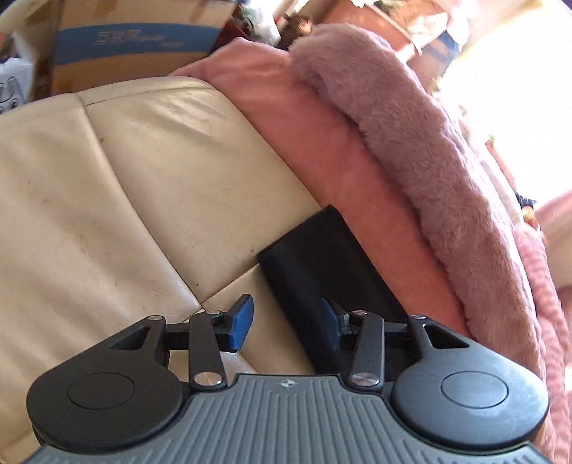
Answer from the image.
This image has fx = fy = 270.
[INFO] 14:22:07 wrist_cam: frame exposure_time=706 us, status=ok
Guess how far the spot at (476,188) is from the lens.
24.5 cm.
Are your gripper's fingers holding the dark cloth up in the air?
No, the dark cloth is lying flat beyond the fingers.
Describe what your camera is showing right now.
A black gripper with two fingers is at the bottom of the view, near a dark piece of cloth lying across a cream padded surface and a pink cover, with a fuzzy pink blanket on the right and a blurry cardboard box in the background.
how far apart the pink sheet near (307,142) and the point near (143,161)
21.4 cm.
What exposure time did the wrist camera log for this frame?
706 us
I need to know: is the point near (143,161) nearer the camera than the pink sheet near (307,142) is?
Yes.
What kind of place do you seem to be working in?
What looks like a bed with pink bedding
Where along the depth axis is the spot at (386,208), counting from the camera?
32.0 cm.
